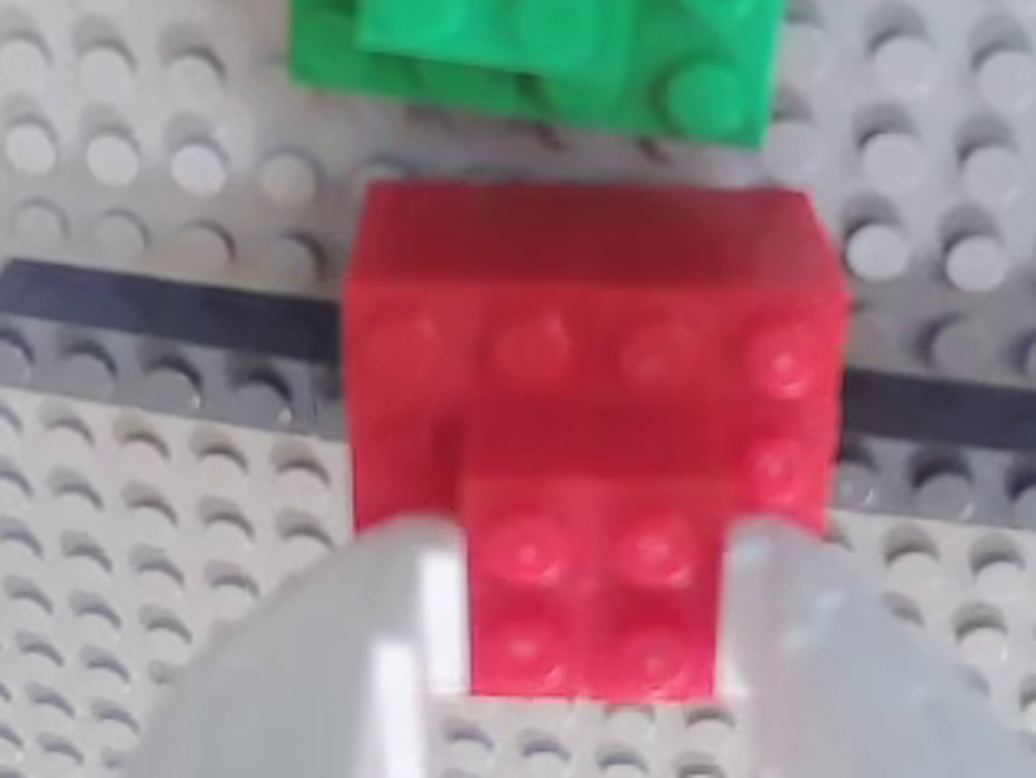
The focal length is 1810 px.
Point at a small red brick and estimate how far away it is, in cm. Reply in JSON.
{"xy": [593, 547], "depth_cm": 11.6}
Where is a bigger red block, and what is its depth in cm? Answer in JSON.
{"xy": [593, 308], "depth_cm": 12.0}
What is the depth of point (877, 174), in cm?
14.1
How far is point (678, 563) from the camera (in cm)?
11.4
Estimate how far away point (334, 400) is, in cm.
15.1
